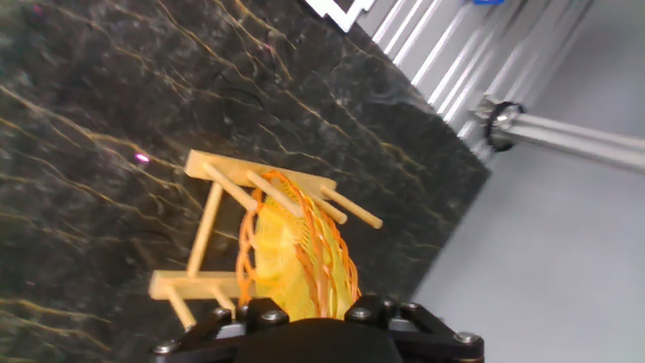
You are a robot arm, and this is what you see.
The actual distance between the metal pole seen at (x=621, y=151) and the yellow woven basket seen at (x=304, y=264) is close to 35.4 centimetres.
